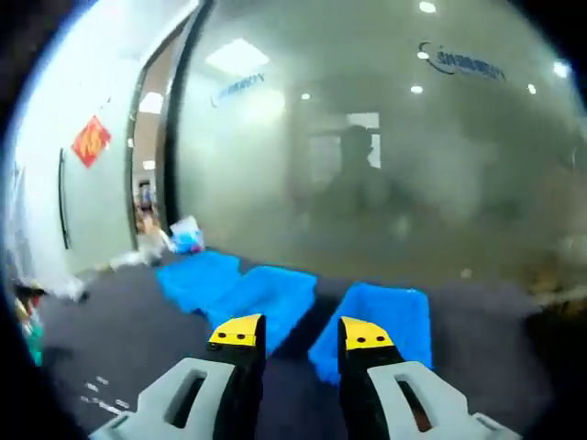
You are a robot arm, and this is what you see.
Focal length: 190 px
Looking through the camera, pixel 162,351 is about 180 millimeters away.
The camera is separated from pixel 439,269 by 333 millimeters.
From the lens, pixel 216,234 is about 623 millimeters away.
In the depth comparison of pixel 198,150 and pixel 181,180, the closer one is pixel 198,150.
Looking through the camera, pixel 301,292 is about 288 millimeters away.
Along the camera's viewing axis, pixel 227,153 is 525 millimeters out.
